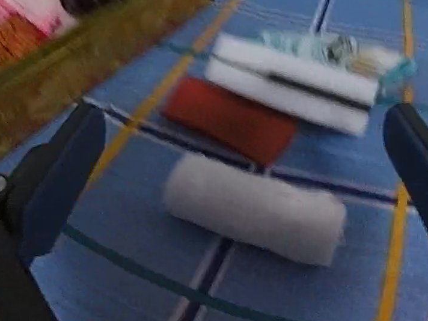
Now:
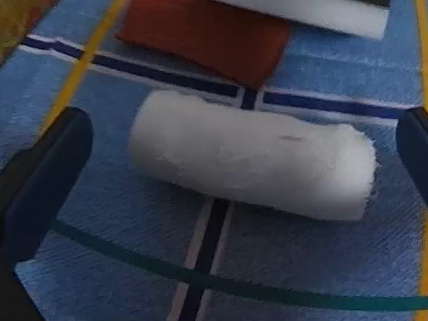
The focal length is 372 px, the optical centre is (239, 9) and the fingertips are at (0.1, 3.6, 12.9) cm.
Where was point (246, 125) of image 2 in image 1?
[253, 183]
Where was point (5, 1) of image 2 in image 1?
[72, 67]
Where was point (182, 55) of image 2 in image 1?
[211, 134]
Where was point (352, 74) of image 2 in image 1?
[340, 163]
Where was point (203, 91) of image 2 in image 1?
[224, 161]
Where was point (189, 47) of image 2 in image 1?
[218, 129]
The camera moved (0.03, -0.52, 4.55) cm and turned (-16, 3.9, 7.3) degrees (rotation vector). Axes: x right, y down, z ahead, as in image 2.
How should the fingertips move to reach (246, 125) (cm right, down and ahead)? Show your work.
Same point in image 1: (253, 183)
Lens distortion: too large to triangulate
Depth by eye ≈ 10.8 cm
Right of the camera = (x - centre x) · depth / focal length = (246 - 239) · 10.8 / 372 = 0.2 cm
Down from the camera = (y - centre y) · depth / focal length = (125 - 9) · 10.8 / 372 = 3.4 cm
Offset = (right, down, depth) - fingertips = (0.2, 3.4, 10.8) - (0.1, 3.6, 12.9) = (0.1, -0.2, -2.1) cm
Would closing now pinch that exact spot? yes
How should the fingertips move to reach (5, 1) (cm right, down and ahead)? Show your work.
Same point in image 1: (72, 67)
Lens distortion: too large to triangulate
Depth by eye ≈ 14.7 cm
Right of the camera ≈ -10.8 cm
Down from the camera ≈ -0.4 cm
Offset = (right, down, depth) - fingertips = (-10.8, -0.4, 14.7) - (0.1, 3.6, 12.9) = (-10.9, -4.0, 1.8) cm
Would closing now pinch that exact spot? no
